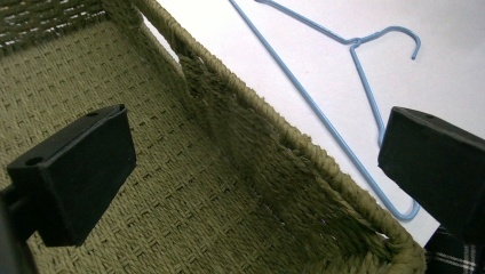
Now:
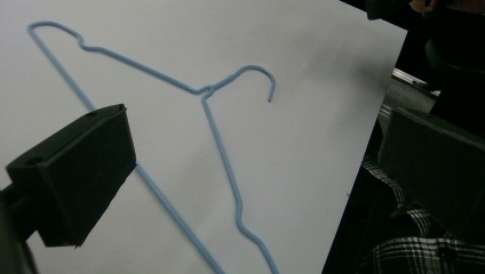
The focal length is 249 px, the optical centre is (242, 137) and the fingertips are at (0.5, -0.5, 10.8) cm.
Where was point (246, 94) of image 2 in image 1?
[390, 49]
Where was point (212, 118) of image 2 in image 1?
[359, 63]
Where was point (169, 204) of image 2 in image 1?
[325, 117]
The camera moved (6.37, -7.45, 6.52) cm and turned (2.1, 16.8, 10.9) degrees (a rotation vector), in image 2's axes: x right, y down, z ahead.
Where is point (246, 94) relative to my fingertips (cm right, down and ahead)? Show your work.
In image 1: (390, 49)
Lens distortion: small
With the camera's turn undone = (390, 49) rotated by (-2.1, -16.8, -10.9) degrees = (287, 51)
Shift in y = 51 - 94 = -43 px
Pixels from centre = 51 - 137 = -86 px
Depth = (focal length * move down - pixels from centre * move ahead) / shift = (249 * (-7.45) - (-86) * 6.52) / (-43) = (-1855.05 - (-560.72)) / (-43) = -1294.33 / (-43) = 30.1 cm
Right of the camera = (x - centre x) * depth / focal length = (246 - 242) * 30.1 / 249 = 0.5 cm
Down from the camera = (y - centre y) * depth / focal length = (94 - 137) * 30.1 / 249 = -5.2 cm
Offset = (right, down, depth) - fingertips = (0.5, -5.2, 30.1) - (0.5, -0.5, 10.8) = (0.0, -4.7, 19.3) cm
Would the fingertips close on that exact spot? no
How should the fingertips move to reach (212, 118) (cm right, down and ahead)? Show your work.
In image 1: (359, 63)
Lens distortion: small
With the camera's turn undone = (359, 63) rotated by (-2.1, -16.8, -10.9) degrees = (265, 66)
Shift in x = 265 - 212 = 53 px
Pixels from centre = 265 - 242 = 23 px
Depth = (focal length * move right - pixels from centre * move ahead) / shift = (249 * 6.37 - 23 * 6.52) / 53 = (1586.13 - 149.96) / 53 = 1436.17 / 53 = 27.1 cm
Right of the camera = (x - centre x) * depth / focal length = (212 - 242) * 27.1 / 249 = -3.3 cm
Down from the camera = (y - centre y) * depth / focal length = (118 - 137) * 27.1 / 249 = -2.1 cm
Offset = (right, down, depth) - fingertips = (-3.3, -2.1, 27.1) - (0.5, -0.5, 10.8) = (-3.8, -1.6, 16.3) cm
Would the fingertips close on that exact spot? no
